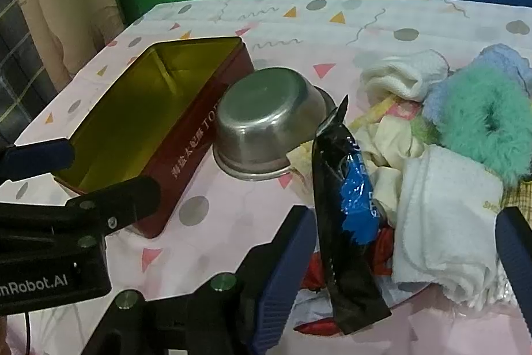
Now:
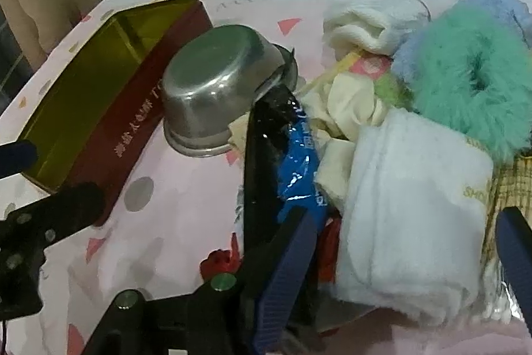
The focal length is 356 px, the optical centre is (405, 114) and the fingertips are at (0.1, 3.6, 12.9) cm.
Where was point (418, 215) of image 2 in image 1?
[454, 221]
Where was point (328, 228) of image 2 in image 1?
[381, 235]
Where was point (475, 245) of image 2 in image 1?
[492, 241]
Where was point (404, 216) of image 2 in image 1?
[444, 222]
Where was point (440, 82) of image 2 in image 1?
[463, 126]
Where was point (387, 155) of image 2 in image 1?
[429, 179]
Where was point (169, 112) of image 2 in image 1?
[222, 141]
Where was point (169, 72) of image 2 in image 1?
[223, 107]
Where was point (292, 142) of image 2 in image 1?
[351, 169]
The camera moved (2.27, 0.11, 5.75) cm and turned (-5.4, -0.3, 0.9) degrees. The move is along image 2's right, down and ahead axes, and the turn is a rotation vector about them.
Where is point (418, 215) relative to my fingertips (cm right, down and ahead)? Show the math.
Same point in image 1: (454, 221)
Lens distortion: small
Without the rotation = (454, 221) rotated by (5.4, 0.3, -0.9) degrees = (456, 185)
Shift in x = 456 - 418 = 38 px
Pixels from centre = 456 - 405 = 51 px
Depth = (focal length · move right - pixels from centre · move ahead) / shift = (356 · 2.27 - 51 · 5.75) / 38 = (808.12 - 293.25) / 38 = 514.87 / 38 = 13.5 cm
Right of the camera = (x - centre x) · depth / focal length = (418 - 405) · 13.5 / 356 = 0.5 cm
Down from the camera = (y - centre y) · depth / focal length = (215 - 114) · 13.5 / 356 = 3.8 cm
From the fingertips = (right, down, depth) - fingertips = (0.5, 3.8, 13.5) - (0.1, 3.6, 12.9) = (0.4, 0.2, 0.6) cm
Would closing now pinch that exact spot? maybe
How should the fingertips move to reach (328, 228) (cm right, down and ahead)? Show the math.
Same point in image 1: (381, 235)
Lens distortion: small
Without the rotation = (381, 235) rotated by (5.4, 0.3, -0.9) degrees = (385, 199)
Shift in x = 385 - 328 = 57 px
Pixels from centre = 385 - 405 = -20 px
Depth = (focal length · move right - pixels from centre · move ahead) / shift = (356 · 2.27 - (-20) · 5.75) / 57 = (808.12 - (-115)) / 57 = 923.12 / 57 = 16.2 cm
Right of the camera ≈ -3.7 cm
Down from the camera ≈ 5.5 cm
From the fingertips = (right, down, depth) - fingertips = (-3.7, 5.5, 16.2) - (0.1, 3.6, 12.9) = (-3.8, 1.9, 3.3) cm
Would closing now pinch that exact spot? no
